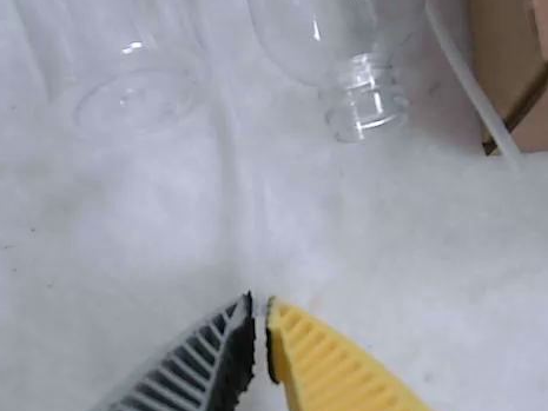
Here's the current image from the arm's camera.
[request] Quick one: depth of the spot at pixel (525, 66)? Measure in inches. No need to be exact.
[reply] 5 inches
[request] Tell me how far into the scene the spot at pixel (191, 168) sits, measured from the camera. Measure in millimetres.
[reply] 182 millimetres
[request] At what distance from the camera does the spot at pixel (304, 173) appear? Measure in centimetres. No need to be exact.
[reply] 18 centimetres
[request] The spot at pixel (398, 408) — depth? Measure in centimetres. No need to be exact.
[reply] 10 centimetres
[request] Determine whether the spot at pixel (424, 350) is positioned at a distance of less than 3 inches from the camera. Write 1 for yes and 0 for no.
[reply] 0
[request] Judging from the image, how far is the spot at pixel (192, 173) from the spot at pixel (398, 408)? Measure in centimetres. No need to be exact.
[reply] 11 centimetres
